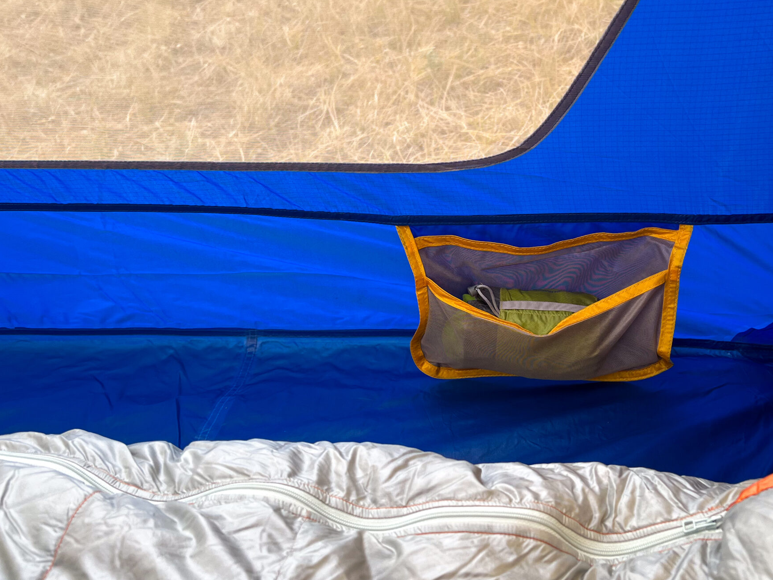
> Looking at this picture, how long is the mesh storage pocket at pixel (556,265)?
26.9 centimeters.
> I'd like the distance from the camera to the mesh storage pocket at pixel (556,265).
105.5 centimeters.
